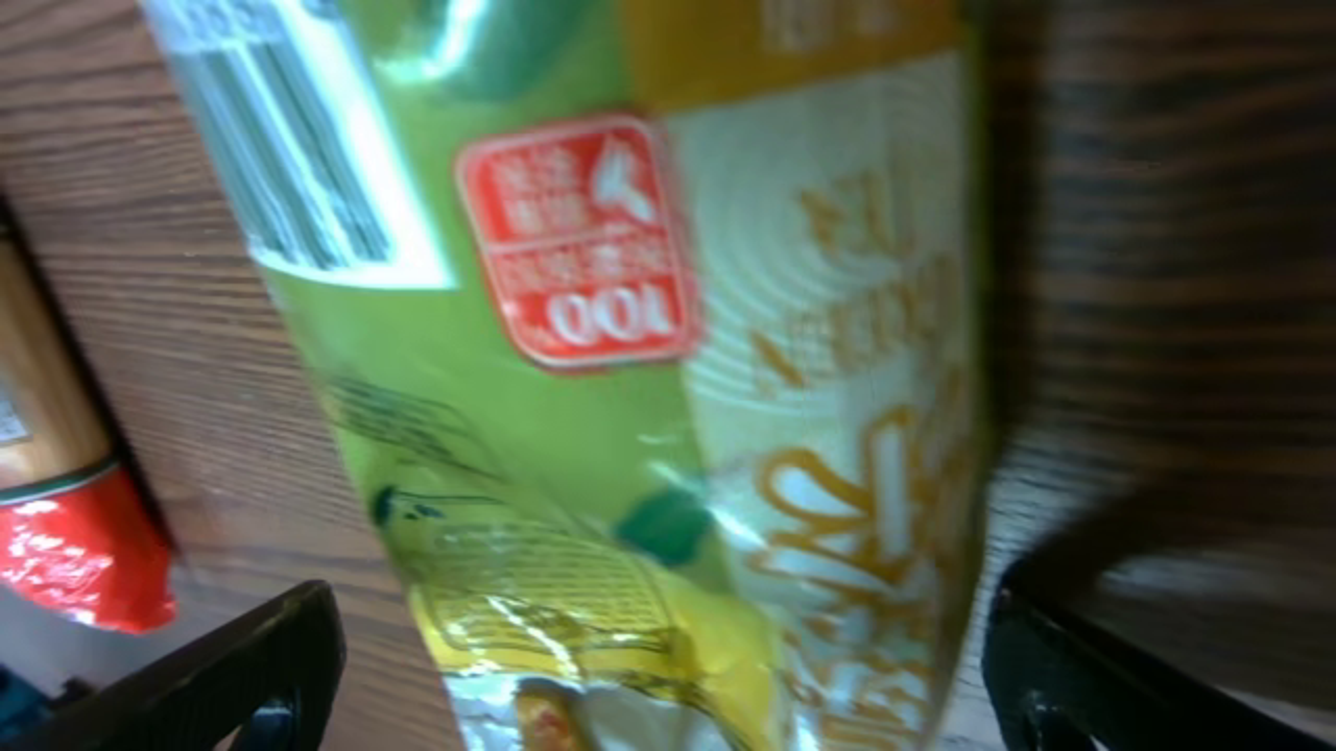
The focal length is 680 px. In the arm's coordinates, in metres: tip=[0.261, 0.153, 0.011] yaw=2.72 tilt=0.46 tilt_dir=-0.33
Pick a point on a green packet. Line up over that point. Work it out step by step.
Green packet: at (600, 207)
Going straight down, the gripper lands at: (660, 621)
Gap right in the picture ≈ 0.003 m
Gap up in the picture ≈ 0.062 m
Picture right, in the arm's axes = (cos(yaw), sin(yaw)) = (cos(2.72), sin(2.72)) = (-0.912, 0.409)
Picture up, in the arm's axes = (-sin(yaw), cos(yaw)) = (-0.409, -0.912)
Move = gap right × picture right + gap up × picture up = 0.003 × (-0.912, 0.409) + 0.062 × (-0.409, -0.912) = (-0.028, -0.055) m
Goal = tip + move = (0.261, 0.153) + (-0.028, -0.055) = (0.233, 0.098) m
Distance to move = √((-0.028)² + (-0.055)²) = 0.062 m
Lined up before the move (within 0.02 m)? 0.062 ≥ 0.02, so no
